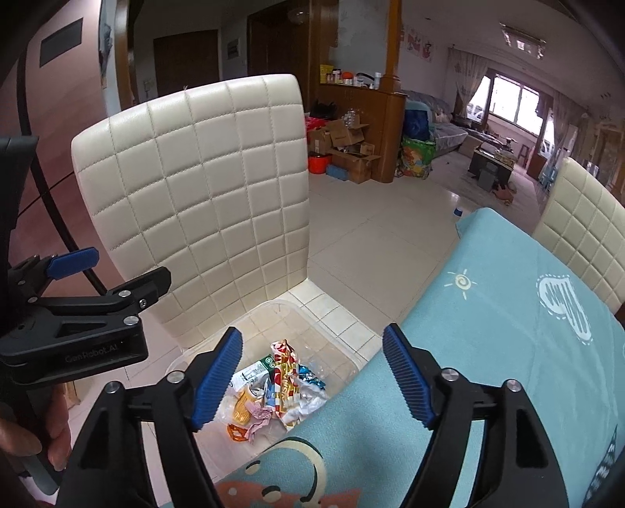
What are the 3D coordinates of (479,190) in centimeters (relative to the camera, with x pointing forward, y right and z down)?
(227.0, 200.9, -90.9)

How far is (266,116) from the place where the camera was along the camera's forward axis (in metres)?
0.331

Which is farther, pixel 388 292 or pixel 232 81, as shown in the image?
pixel 388 292

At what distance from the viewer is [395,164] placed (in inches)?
80.46

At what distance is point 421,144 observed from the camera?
201.0 centimetres

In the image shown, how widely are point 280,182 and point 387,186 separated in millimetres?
1906

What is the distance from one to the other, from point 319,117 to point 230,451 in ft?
7.749

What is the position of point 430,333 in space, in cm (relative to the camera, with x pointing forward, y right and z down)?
(20.6, 11.4, 6.5)

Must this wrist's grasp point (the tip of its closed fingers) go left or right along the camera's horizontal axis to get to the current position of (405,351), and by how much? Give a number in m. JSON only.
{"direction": "right", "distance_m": 0.037}

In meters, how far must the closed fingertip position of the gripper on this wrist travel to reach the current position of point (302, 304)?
0.477

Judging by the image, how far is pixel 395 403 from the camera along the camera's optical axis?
161mm

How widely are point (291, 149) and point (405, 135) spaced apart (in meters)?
2.321

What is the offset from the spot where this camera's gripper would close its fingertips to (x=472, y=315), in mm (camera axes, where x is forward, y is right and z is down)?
(88, 174, 18)

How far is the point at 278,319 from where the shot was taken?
0.456m

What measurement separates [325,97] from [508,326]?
2435mm

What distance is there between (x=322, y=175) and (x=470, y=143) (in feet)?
10.451

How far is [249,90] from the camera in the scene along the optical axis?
0.296 meters

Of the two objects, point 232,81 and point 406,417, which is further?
point 232,81

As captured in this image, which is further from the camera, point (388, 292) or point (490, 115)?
point (490, 115)

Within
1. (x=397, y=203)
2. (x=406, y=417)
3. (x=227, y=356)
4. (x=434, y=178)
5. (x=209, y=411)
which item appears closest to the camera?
(x=209, y=411)

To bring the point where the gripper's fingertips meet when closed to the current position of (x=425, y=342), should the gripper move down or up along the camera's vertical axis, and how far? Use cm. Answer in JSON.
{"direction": "down", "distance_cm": 3.6}

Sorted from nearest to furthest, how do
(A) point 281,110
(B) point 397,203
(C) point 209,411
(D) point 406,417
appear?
(C) point 209,411
(D) point 406,417
(A) point 281,110
(B) point 397,203

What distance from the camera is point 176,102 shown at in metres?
0.246

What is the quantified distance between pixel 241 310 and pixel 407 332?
16.97 inches

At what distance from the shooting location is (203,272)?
1.361 ft

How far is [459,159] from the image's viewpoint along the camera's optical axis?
2994mm

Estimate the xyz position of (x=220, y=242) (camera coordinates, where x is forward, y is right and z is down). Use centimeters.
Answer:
(40.9, -16.4, -4.3)
